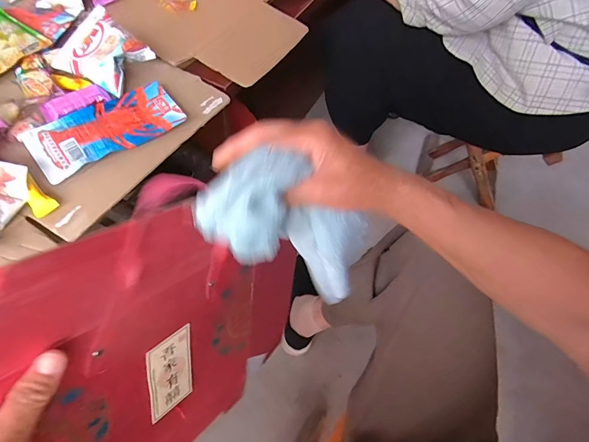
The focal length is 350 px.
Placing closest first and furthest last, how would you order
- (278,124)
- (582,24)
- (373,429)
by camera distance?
(278,124)
(373,429)
(582,24)

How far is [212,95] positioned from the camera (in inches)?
22.06

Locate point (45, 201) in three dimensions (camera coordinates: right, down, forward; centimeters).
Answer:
(-30.3, -2.4, 41.9)

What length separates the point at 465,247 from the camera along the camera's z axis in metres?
0.30

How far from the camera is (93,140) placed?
0.47 metres

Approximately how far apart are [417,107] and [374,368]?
1.935 feet

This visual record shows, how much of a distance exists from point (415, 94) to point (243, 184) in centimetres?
66.4

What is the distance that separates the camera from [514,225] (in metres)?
0.29

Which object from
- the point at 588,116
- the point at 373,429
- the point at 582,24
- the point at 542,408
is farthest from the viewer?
the point at 542,408

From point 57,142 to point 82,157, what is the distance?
0.137 ft

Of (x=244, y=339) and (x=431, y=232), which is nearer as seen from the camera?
(x=431, y=232)

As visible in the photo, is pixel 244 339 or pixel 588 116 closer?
pixel 244 339

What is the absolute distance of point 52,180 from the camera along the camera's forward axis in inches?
17.48

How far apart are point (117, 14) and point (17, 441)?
0.70 metres

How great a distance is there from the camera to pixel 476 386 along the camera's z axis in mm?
417

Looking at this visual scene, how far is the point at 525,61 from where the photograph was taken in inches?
25.49

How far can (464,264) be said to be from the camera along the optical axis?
1.016ft

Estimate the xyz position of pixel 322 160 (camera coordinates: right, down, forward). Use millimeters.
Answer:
(22, -49, 280)

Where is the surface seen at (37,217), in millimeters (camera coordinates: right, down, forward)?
(-314, -4, 420)

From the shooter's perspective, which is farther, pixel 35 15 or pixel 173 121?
pixel 35 15

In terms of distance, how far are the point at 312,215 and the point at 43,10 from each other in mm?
653

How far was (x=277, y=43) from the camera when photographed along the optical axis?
72.6 centimetres

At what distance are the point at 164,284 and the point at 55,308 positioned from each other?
0.282 feet
